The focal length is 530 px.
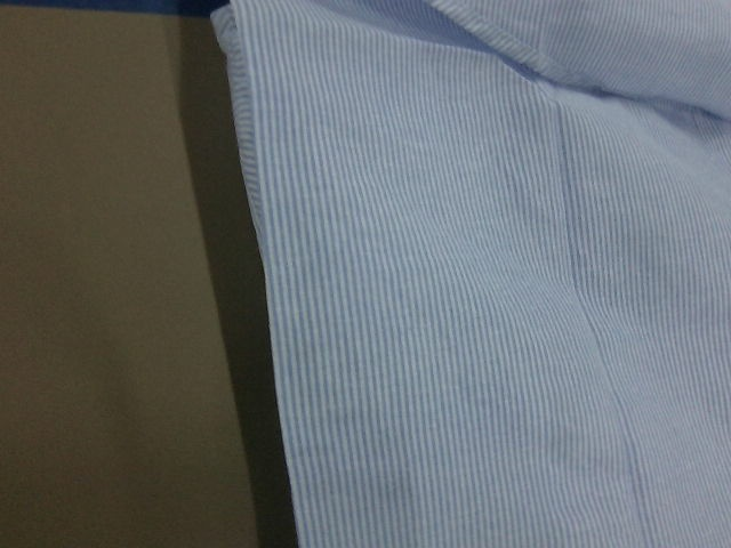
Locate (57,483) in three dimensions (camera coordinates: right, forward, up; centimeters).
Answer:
(-8.6, 14.7, -5.7)

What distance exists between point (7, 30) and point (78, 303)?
0.297 ft

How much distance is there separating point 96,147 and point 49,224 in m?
0.03

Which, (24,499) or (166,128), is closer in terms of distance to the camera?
(24,499)

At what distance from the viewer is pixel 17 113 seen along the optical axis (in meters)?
0.16

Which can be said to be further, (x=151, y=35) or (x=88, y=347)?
(x=151, y=35)

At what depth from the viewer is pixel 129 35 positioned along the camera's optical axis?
0.596 feet

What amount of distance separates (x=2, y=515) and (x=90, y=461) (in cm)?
2.4

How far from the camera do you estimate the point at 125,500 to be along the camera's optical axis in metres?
0.15

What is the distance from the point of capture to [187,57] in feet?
0.61

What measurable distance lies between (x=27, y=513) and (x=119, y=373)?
4.2 cm

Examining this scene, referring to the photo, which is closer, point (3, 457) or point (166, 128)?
point (3, 457)

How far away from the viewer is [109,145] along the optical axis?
6.76 inches

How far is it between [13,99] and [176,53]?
0.05 meters

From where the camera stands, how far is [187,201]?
0.582ft

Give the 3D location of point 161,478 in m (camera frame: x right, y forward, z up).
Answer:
(-0.061, 0.158, -0.060)

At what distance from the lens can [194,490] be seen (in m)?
0.16

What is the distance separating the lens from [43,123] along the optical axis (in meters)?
0.17

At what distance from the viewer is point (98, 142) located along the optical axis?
171 millimetres

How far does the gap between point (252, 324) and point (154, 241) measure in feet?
0.14

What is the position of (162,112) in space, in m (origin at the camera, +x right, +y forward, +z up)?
(-0.069, 0.180, 0.056)
